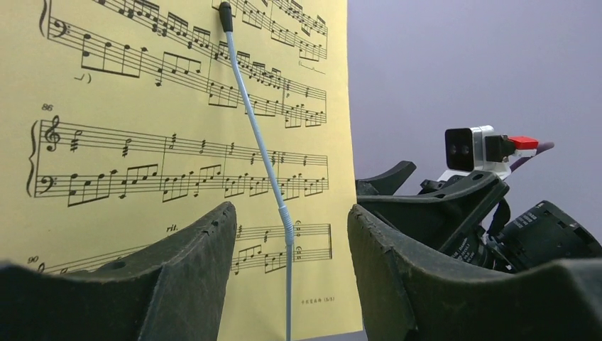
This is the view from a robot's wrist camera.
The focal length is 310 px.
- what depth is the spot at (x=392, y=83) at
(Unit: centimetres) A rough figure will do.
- Close to 51 centimetres.
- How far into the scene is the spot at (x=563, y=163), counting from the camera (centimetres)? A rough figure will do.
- Somewhere near 47 centimetres.
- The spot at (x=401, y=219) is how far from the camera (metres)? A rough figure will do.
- Maybe 0.22 metres.
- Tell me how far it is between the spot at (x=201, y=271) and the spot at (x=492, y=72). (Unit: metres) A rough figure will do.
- 0.55 metres or so.
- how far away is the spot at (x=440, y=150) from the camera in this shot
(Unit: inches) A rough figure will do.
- Looks like 20 inches.
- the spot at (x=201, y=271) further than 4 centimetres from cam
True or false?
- true
